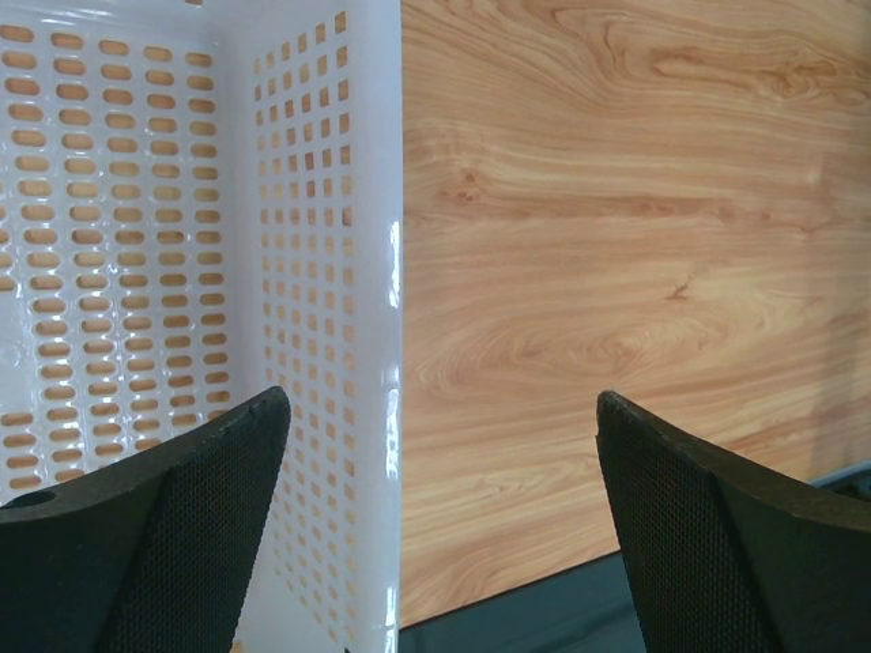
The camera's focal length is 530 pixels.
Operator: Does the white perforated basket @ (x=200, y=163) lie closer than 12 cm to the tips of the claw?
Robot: no
